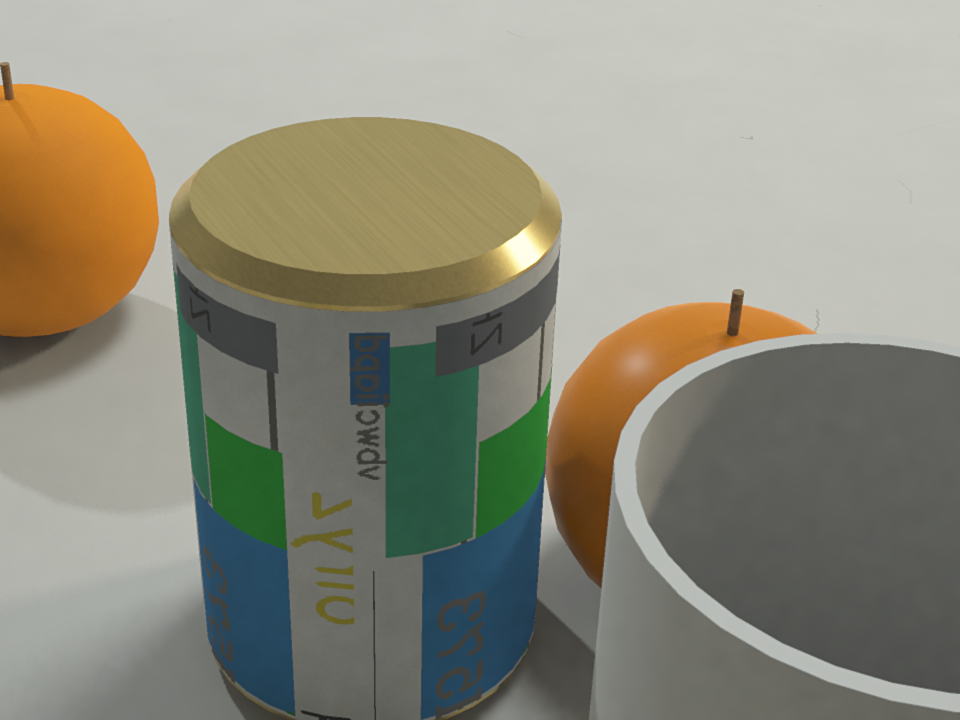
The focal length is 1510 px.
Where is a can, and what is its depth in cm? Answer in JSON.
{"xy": [367, 411], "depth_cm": 26.7}
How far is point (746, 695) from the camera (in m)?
0.190
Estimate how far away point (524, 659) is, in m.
0.336
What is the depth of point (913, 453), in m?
0.256
